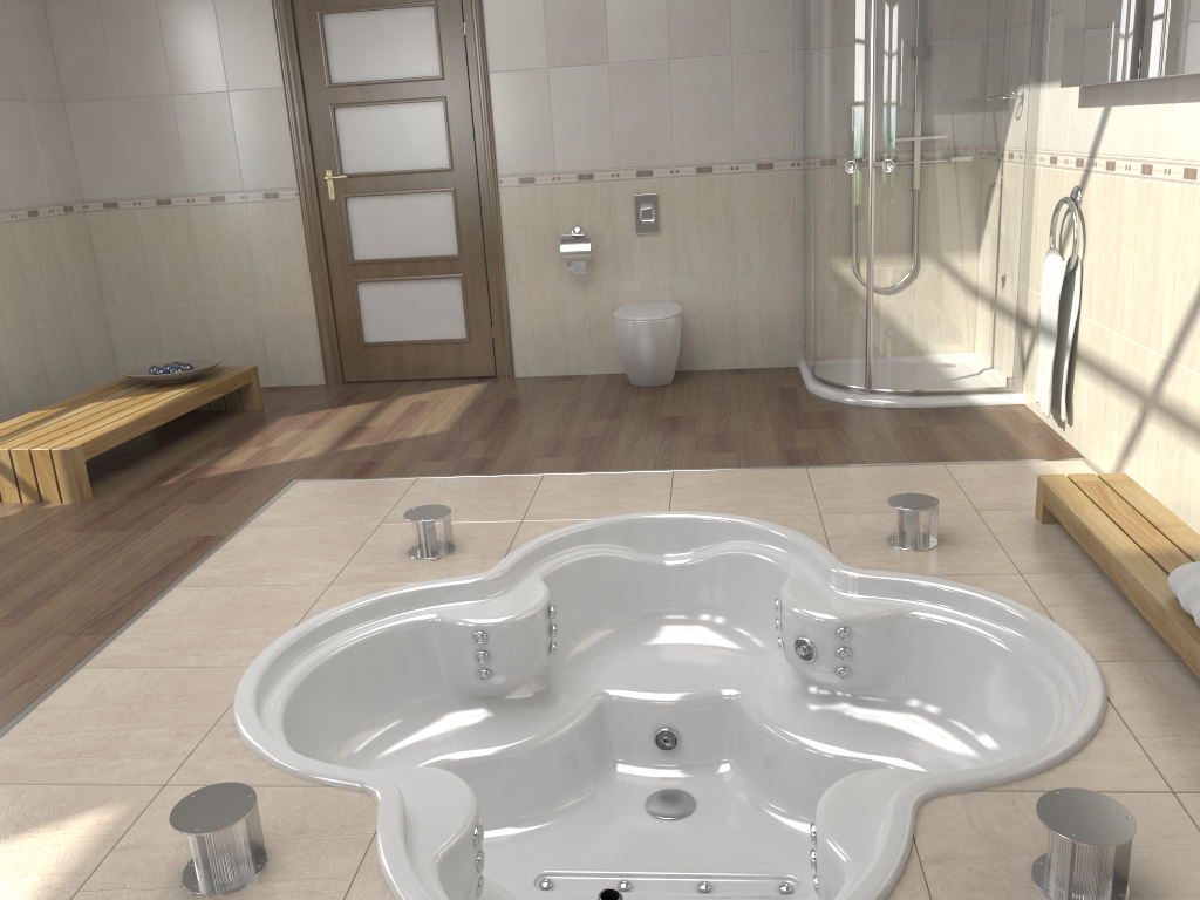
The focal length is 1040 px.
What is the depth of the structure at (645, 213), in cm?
534.6
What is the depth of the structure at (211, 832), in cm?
188.9
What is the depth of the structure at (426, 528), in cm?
331.4
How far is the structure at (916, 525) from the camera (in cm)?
314.5
